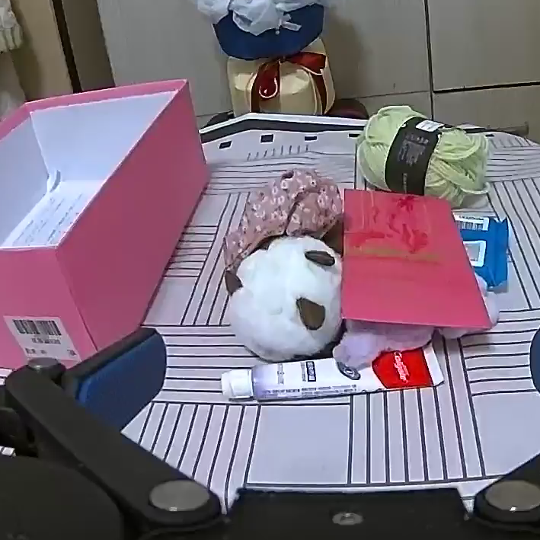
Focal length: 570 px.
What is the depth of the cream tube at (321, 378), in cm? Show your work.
Physical size: about 13.4 cm
Edges: (222, 390), (438, 365)
Size in pixels = sqrt((438 - 222)^2 + (390 - 365)^2) = 217 px
Depth = focal length * physical size / size in pixels = 570 * 13.4 / 217 = 35.2 cm
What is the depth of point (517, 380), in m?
0.331
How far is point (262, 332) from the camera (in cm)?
33.9
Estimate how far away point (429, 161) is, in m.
0.482
